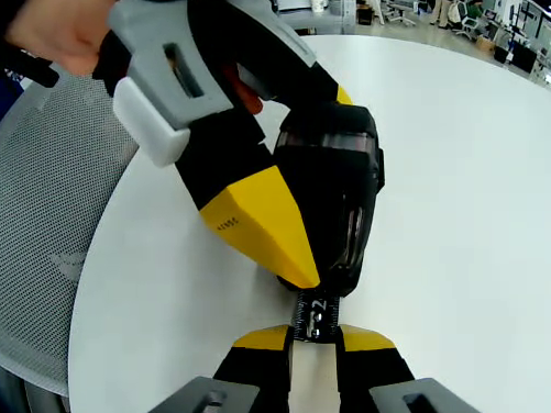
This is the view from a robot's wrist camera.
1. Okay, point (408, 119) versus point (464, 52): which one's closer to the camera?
point (408, 119)
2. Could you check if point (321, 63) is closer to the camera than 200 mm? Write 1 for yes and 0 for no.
0
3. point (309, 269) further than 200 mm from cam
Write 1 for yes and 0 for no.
0
